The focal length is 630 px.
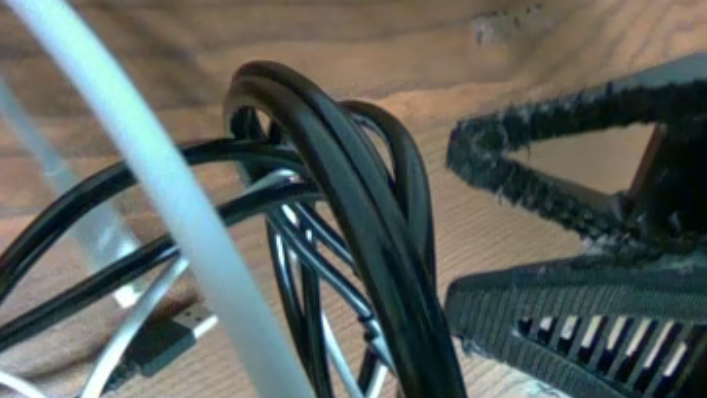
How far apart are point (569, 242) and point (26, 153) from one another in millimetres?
327

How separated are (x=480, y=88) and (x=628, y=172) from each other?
7.51 inches

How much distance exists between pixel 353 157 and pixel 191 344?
175mm

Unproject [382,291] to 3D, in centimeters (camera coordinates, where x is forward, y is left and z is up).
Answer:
(7.6, -0.4, -1.1)

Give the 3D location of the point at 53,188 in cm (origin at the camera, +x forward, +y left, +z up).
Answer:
(21.8, 9.4, 0.3)

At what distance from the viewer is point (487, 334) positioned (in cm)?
13.3

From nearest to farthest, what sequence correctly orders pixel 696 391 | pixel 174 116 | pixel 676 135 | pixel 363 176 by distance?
pixel 363 176, pixel 696 391, pixel 676 135, pixel 174 116

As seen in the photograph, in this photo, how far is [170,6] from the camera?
243 mm

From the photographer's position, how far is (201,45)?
0.824ft

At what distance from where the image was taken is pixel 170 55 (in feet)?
0.80

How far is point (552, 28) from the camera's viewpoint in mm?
404

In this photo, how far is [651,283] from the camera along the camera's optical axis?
112 mm

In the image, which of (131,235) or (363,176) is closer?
(363,176)

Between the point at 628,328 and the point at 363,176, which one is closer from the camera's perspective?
the point at 363,176

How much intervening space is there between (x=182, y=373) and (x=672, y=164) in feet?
0.61

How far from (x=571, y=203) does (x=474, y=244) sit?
172 mm

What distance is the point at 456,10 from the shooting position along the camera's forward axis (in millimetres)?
344

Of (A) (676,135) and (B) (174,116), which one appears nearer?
(A) (676,135)

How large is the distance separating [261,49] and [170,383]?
0.13m

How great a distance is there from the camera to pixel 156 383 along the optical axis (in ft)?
0.78

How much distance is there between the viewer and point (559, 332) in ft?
0.43

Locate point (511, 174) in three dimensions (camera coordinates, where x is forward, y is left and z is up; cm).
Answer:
(18.0, -4.6, 0.7)

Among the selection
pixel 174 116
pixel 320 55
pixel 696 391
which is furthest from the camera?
pixel 320 55
